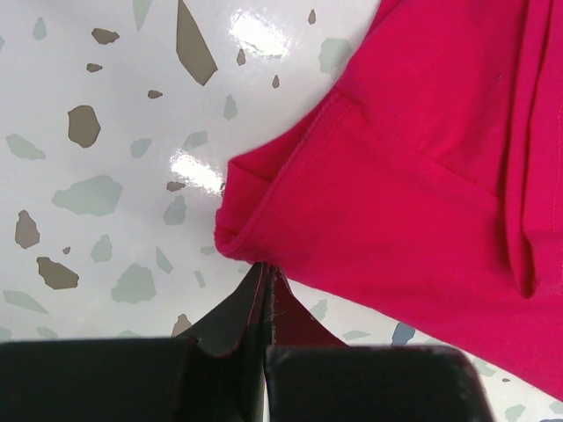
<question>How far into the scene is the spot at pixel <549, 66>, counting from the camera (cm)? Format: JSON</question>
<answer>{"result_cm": 14.1}</answer>
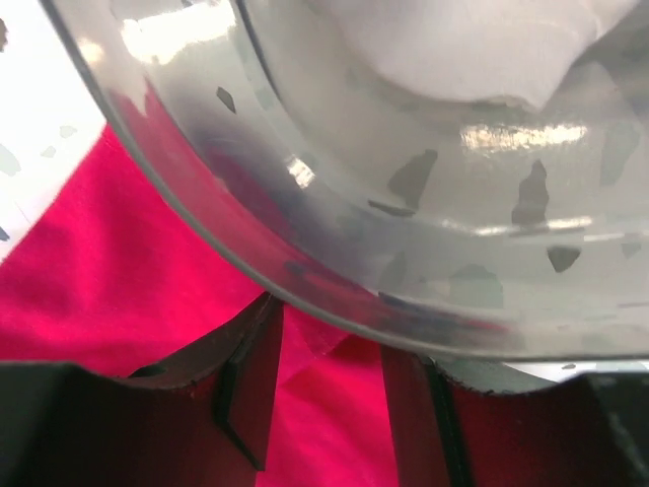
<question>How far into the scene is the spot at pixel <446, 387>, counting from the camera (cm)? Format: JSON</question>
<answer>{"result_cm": 6.3}</answer>
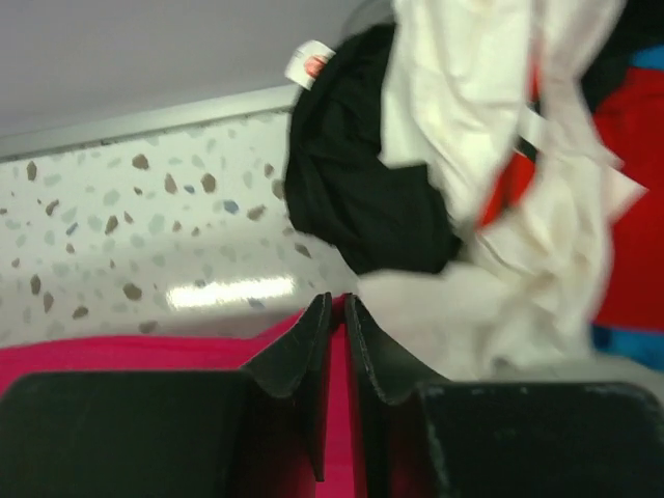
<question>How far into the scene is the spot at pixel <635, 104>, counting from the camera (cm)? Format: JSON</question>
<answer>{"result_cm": 26.4}</answer>
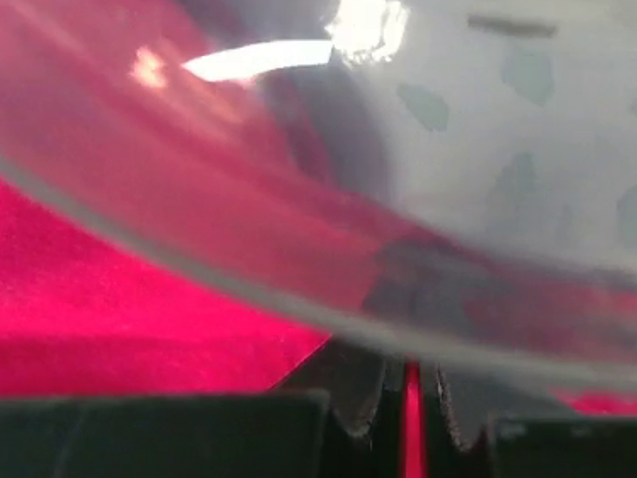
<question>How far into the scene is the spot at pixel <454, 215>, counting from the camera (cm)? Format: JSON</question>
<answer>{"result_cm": 13.8}</answer>
